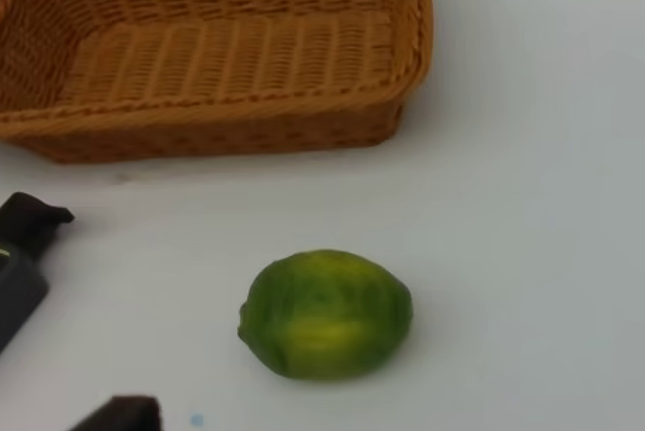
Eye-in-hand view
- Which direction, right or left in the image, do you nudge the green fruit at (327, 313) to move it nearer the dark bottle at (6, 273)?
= left
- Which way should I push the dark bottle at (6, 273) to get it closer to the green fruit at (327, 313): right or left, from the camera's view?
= right
